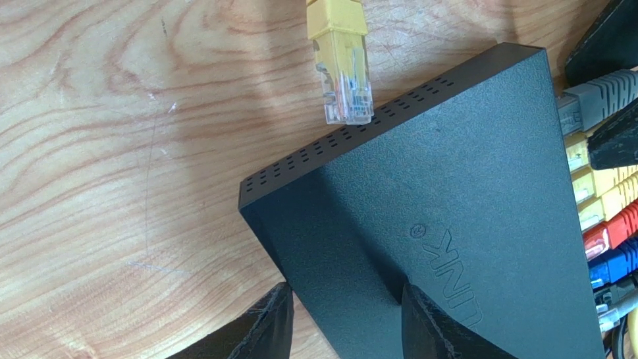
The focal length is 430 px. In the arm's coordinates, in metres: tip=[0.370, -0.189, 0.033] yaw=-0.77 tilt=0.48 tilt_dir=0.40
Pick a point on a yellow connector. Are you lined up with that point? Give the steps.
Yellow connector: at (344, 43)
Going straight down, the gripper lands at: (346, 295)
Gap right in the picture ≈ -0.003 m
Gap up in the picture ≈ 0.079 m
Picture right, in the arm's axes = (cos(yaw), sin(yaw)) = (cos(-0.77), sin(-0.77)) = (0.718, -0.696)
Picture up, in the arm's axes = (-sin(yaw), cos(yaw)) = (0.696, 0.718)
Move = gap right * picture right + gap up * picture up = -0.003 * (0.718, -0.696) + 0.079 * (0.696, 0.718) = (0.053, 0.059) m
New position = tip + move = (0.370, -0.189) + (0.053, 0.059) = (0.423, -0.130) m
Length of the move = sqrt(0.053^2 + 0.059^2) = 0.079 m
Lined up (within 0.02 m)? 0.079 >= 0.02, so no
